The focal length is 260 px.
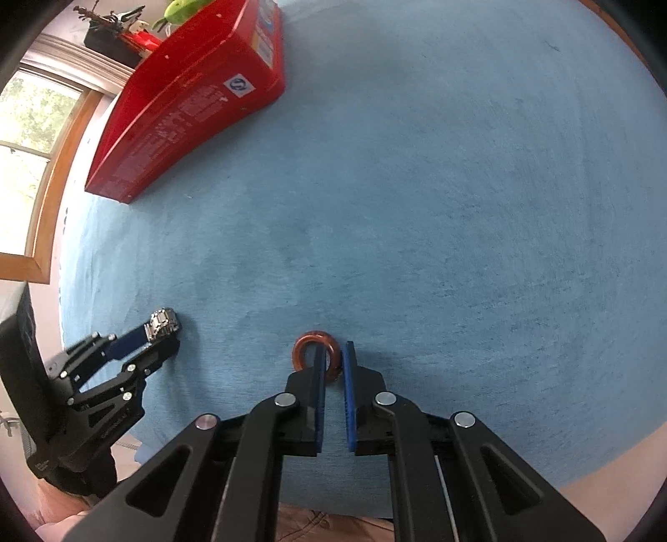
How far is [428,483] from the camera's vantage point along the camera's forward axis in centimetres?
4.2

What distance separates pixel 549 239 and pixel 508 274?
0.03 m

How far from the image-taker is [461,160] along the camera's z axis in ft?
0.36

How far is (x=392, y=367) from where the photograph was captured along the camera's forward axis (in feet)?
0.39

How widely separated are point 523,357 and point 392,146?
5.11 inches

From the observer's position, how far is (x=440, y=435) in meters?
0.06

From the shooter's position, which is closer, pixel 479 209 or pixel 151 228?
pixel 479 209

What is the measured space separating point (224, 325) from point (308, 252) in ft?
0.25

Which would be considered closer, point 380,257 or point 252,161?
point 380,257

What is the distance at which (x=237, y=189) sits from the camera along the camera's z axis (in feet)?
0.52

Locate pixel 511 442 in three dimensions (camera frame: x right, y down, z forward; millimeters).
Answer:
(94, 85, 92)

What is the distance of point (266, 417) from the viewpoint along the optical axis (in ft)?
0.22

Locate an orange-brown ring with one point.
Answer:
(315,355)

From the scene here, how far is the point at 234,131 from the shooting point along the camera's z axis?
0.17 metres

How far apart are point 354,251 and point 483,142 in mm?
96

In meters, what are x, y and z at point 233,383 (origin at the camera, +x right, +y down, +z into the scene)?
(-0.067, 0.066, 0.152)

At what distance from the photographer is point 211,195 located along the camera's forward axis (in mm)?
168

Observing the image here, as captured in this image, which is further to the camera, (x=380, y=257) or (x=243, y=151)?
(x=243, y=151)
